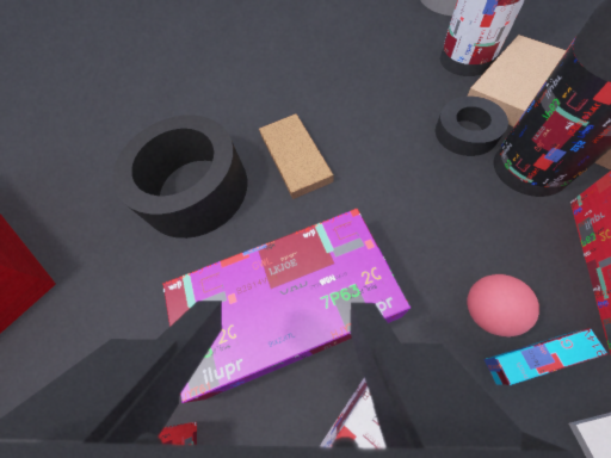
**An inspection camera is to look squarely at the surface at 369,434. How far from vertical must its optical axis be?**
0 degrees

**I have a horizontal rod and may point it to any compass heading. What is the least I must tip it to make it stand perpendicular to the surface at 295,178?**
90 degrees

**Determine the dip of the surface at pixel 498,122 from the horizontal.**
0 degrees

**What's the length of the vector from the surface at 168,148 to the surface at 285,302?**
8 inches

